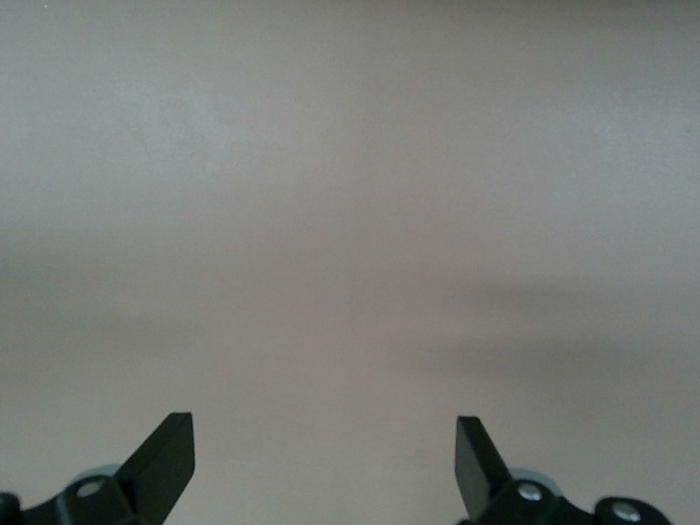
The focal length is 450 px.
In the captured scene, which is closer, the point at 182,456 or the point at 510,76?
the point at 182,456

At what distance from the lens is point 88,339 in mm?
580

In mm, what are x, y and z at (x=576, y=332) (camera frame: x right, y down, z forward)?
(284, 88, 551)

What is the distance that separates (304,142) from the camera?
0.531 metres

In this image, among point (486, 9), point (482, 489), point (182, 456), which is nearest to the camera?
point (482, 489)

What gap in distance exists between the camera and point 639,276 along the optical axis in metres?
0.537

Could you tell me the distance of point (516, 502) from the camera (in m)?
0.100

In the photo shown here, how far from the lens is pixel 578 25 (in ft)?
1.633

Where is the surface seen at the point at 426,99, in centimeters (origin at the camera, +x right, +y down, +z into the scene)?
(9.0, -19.1, 51.9)

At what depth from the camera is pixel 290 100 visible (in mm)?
525

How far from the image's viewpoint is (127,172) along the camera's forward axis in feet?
1.789

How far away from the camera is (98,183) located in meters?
0.549

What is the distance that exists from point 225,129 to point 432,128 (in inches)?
9.70

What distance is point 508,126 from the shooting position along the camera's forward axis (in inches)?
20.46

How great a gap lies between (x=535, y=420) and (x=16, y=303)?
2.257 ft

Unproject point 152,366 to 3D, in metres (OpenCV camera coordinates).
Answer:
(-0.257, 0.136, 0.582)

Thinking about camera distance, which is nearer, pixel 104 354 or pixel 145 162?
pixel 145 162

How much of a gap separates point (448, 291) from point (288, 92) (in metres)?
0.307

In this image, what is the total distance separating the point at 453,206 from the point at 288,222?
0.201m

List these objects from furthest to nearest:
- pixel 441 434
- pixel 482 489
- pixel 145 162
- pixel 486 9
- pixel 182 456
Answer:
pixel 441 434 > pixel 145 162 > pixel 486 9 > pixel 182 456 > pixel 482 489

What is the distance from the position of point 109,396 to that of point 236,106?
0.411 m

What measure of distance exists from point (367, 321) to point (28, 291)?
1.432 ft

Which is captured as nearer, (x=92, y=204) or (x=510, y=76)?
(x=510, y=76)
